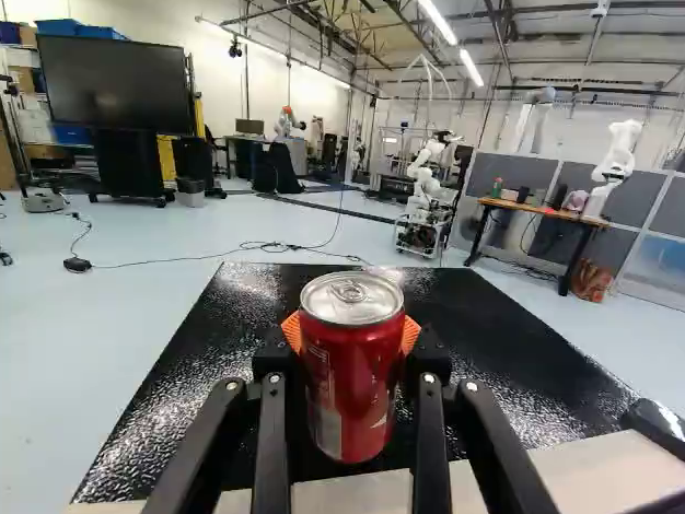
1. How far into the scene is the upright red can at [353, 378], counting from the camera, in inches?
about 5.4 in
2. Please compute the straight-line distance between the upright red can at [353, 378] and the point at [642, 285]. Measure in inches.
about 149.9 in
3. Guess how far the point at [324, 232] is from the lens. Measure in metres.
about 3.462 m
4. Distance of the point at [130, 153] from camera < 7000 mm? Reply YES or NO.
YES
